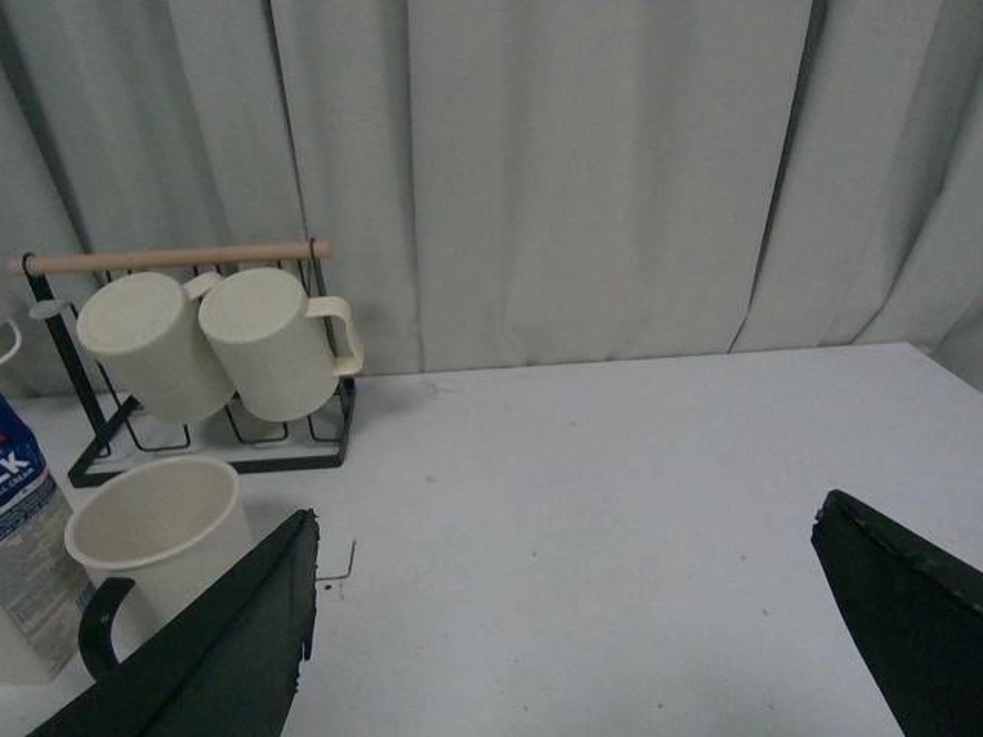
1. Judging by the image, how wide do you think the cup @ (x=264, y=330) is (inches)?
Just about 3.9 in.
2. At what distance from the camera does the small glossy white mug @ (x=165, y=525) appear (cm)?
It's 40.5 cm away.
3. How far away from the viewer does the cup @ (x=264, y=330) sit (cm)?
About 41.9 cm from the camera.
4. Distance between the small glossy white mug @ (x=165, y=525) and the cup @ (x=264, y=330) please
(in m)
Around 0.146 m.
